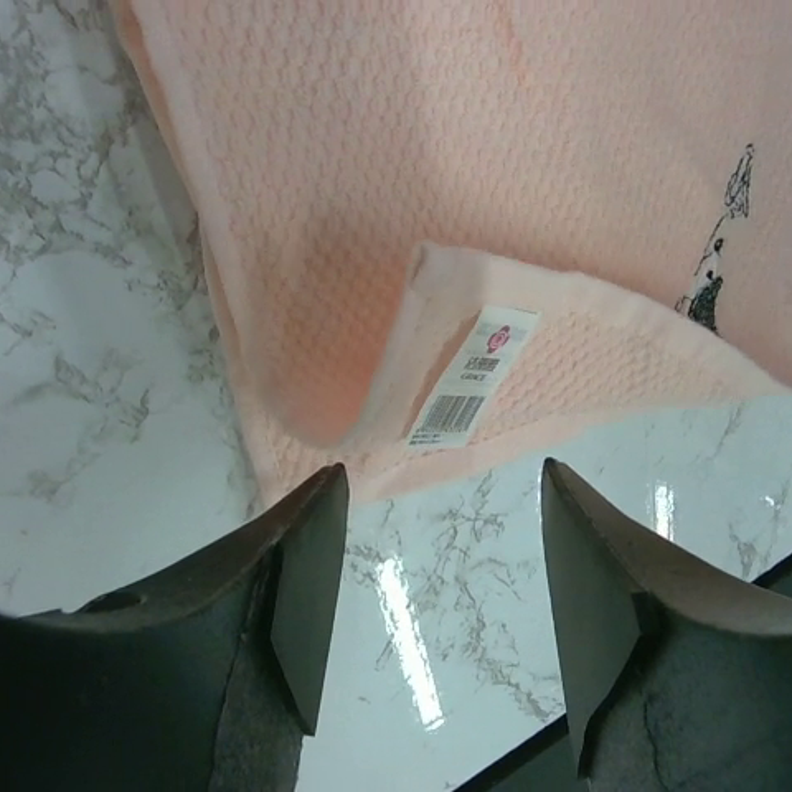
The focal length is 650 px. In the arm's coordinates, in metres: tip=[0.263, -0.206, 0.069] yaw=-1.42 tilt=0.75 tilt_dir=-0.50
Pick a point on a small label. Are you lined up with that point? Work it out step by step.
Small label: at (451, 413)
Going straight down, the gripper lands at: (369, 426)
Gap right in the image ≈ 0.029 m
Gap up in the image ≈ -0.002 m
Image right, in the arm's axes = (cos(yaw), sin(yaw)) = (cos(-1.42), sin(-1.42)) = (0.150, -0.989)
Image up, in the arm's axes = (-sin(yaw), cos(yaw)) = (0.989, 0.150)
Move = gap right × image right + gap up × image up = 0.029 × (0.150, -0.989) + (-0.002) × (0.989, 0.150) = (0.002, -0.029) m
Goal = tip + move = (0.263, -0.206) + (0.002, -0.029) = (0.265, -0.235) m
Distance to move = √(0.002² + (-0.029)²) = 0.029 m
Lined up (within 0.02 m)? 0.029 ≥ 0.02, so no
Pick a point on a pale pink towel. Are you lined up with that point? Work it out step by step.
Pale pink towel: at (624, 147)
Going straight down, the gripper lands at: (369, 426)
Gap right in the image ≈ 0.106 m
Gap up in the image ≈ 0.079 m
Image right, in the arm's axes = (cos(yaw), sin(yaw)) = (cos(-1.42), sin(-1.42)) = (0.150, -0.989)
Image up, in the arm's axes = (-sin(yaw), cos(yaw)) = (0.989, 0.150)
Move = gap right × image right + gap up × image up = 0.106 × (0.150, -0.989) + 0.079 × (0.989, 0.150) = (0.094, -0.093) m
Goal = tip + move = (0.263, -0.206) + (0.094, -0.093) = (0.357, -0.299) m
Distance to move = √(0.094² + (-0.093)²) = 0.132 m
Lined up (within 0.02 m)? 0.132 ≥ 0.02, so no
